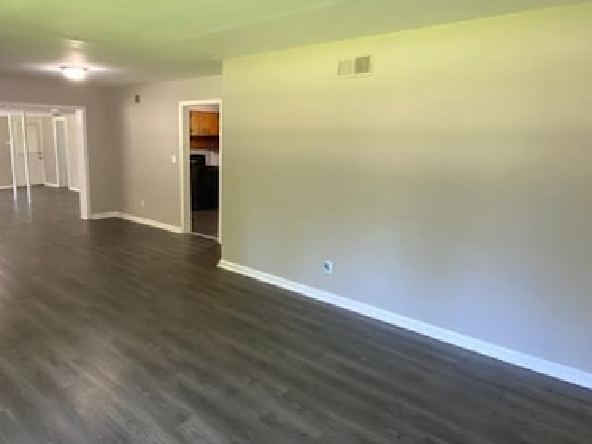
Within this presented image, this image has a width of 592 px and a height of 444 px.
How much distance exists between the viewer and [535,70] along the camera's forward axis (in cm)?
288

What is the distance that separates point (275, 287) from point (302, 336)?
1078 mm

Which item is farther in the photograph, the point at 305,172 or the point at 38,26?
the point at 305,172

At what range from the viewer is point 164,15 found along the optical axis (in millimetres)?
2661

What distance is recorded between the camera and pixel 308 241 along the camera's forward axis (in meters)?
4.15

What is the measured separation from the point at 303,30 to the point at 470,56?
3.87 feet

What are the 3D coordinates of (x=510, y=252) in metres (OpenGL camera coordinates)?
(1.42, -0.20, -3.14)

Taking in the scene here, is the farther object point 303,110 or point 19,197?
point 19,197

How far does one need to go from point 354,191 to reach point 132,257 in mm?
3009

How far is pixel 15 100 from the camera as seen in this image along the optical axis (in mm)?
5672

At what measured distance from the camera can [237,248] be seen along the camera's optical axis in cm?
479

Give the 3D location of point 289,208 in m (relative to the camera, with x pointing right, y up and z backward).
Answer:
(-0.10, 0.14, -4.24)

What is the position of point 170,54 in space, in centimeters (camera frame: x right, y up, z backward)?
(-129, 170, -405)

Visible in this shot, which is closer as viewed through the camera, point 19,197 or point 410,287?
point 410,287

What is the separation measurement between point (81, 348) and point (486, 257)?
3.01 meters

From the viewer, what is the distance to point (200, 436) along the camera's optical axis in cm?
221

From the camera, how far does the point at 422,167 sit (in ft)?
11.1

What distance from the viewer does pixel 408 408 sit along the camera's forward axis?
265 cm

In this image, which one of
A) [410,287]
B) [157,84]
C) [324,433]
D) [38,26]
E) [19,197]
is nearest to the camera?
[324,433]

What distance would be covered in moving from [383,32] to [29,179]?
35.9ft

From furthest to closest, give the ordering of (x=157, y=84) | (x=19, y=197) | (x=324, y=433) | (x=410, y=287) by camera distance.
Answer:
(x=19, y=197)
(x=157, y=84)
(x=410, y=287)
(x=324, y=433)

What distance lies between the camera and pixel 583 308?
2968 mm

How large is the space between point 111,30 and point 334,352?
2.97 metres
